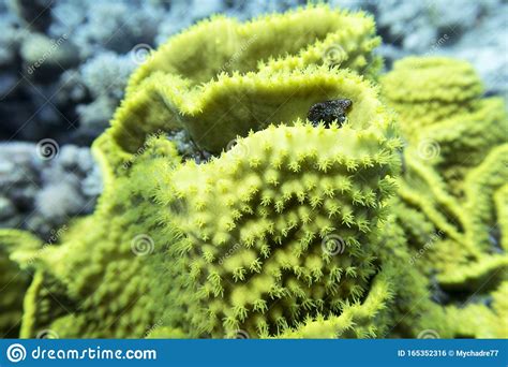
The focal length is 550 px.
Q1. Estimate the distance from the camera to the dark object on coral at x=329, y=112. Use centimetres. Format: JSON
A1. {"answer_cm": 19.4}

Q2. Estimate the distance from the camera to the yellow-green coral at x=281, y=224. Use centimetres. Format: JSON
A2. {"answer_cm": 18.4}

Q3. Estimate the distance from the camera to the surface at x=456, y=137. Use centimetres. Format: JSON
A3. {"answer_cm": 28.9}

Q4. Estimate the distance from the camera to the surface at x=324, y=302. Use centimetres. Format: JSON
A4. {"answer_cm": 19.3}

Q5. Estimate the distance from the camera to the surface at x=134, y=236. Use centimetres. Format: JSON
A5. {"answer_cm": 24.3}

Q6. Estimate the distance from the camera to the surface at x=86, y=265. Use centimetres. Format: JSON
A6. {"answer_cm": 23.9}

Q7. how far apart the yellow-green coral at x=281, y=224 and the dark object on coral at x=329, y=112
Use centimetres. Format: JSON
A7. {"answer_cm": 4.4}

